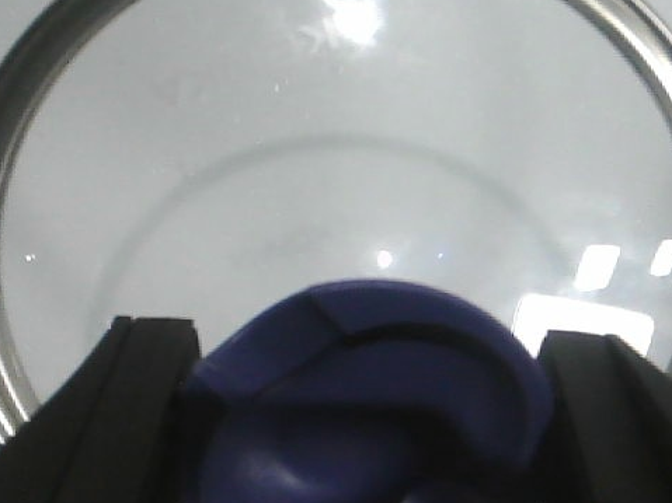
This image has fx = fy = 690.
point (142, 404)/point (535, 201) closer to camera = point (142, 404)
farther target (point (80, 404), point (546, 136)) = point (546, 136)
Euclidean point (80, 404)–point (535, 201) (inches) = 6.6
